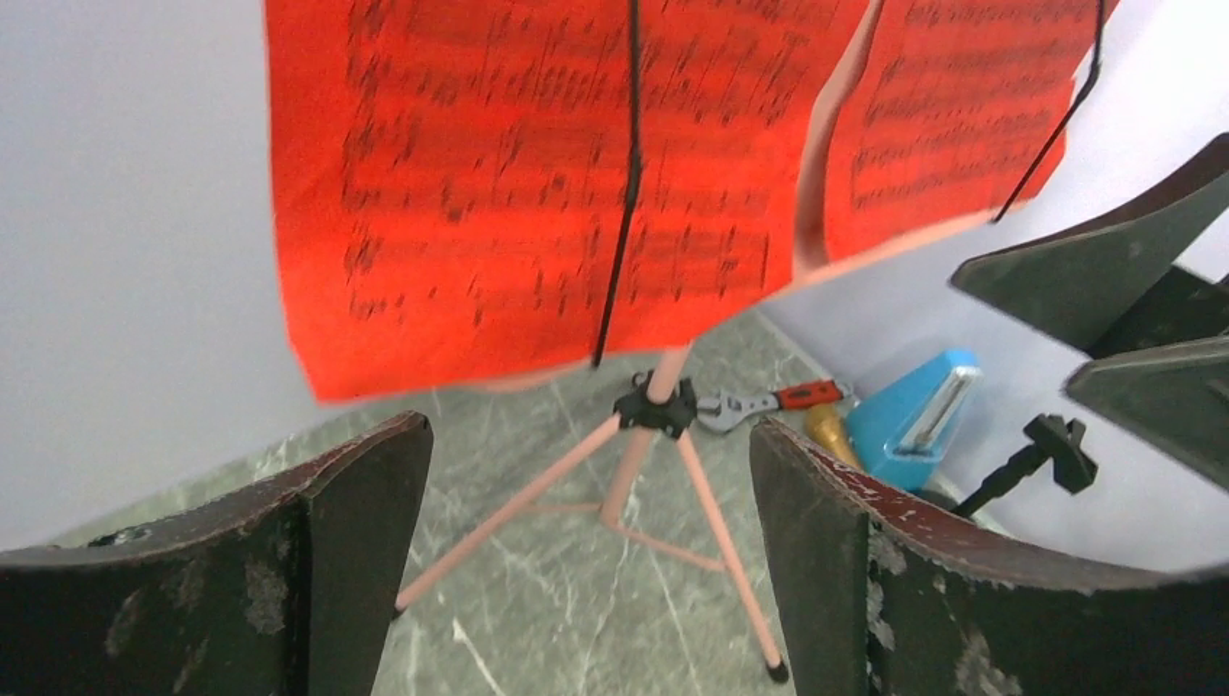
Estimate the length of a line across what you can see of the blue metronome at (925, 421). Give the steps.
Actual size ≈ 11.1 cm
Endpoints: (900, 379), (944, 453)
Size in the image = √((944 − 900)² + (453 − 379)²) = 86 px
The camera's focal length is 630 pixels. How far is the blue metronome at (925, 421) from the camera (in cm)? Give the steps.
Distance from the camera = focal length × actual size / size in the image = 630 × 11.1 / 86 = 81.3 cm
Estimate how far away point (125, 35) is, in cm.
38.9
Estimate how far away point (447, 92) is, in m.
0.180
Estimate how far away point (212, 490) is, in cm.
63.3
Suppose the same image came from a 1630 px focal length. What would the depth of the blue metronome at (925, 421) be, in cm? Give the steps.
Distance from the camera = focal length × actual size / size in the image = 1630 × 11.1 / 86 = 210.4 cm
